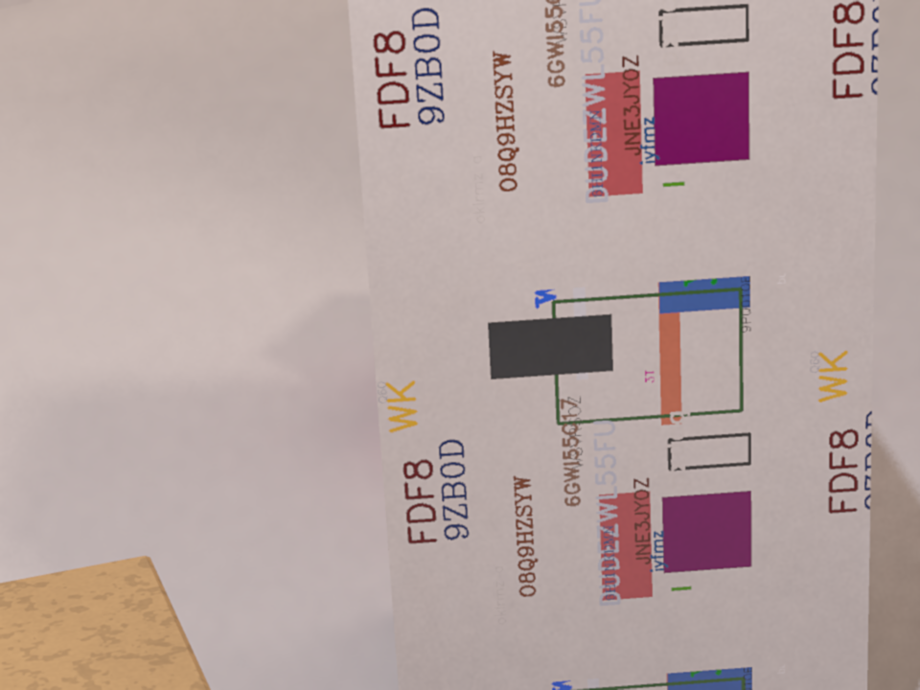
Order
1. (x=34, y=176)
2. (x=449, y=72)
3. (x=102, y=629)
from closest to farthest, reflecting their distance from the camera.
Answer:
(x=449, y=72)
(x=102, y=629)
(x=34, y=176)

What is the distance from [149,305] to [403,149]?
280mm

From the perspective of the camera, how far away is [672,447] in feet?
0.813

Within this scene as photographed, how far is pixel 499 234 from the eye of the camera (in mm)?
237

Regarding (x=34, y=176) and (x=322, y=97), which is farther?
(x=322, y=97)

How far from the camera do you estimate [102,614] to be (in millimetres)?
255

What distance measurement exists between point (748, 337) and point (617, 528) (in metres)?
0.030

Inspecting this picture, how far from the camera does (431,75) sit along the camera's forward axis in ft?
0.755

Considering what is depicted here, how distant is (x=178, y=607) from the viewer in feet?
1.107

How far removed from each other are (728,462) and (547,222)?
4.0 cm

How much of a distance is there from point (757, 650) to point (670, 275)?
54mm

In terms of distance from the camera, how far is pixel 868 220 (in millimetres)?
239

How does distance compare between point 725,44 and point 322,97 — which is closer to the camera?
point 725,44

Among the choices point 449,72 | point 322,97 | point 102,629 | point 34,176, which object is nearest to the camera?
point 449,72

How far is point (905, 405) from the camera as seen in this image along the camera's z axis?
0.408m

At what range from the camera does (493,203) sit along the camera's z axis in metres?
0.236

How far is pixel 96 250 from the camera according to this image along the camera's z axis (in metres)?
0.555

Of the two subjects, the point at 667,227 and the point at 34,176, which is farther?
the point at 34,176

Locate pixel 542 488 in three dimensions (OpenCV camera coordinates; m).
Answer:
(0.011, 0.018, 0.249)

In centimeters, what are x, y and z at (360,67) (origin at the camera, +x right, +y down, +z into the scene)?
(-1.2, -3.3, 22.9)

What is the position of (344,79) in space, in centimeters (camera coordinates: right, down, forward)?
(-4.6, -10.6, 77.1)

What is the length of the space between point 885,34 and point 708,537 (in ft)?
1.913

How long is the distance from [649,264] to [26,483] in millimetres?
195
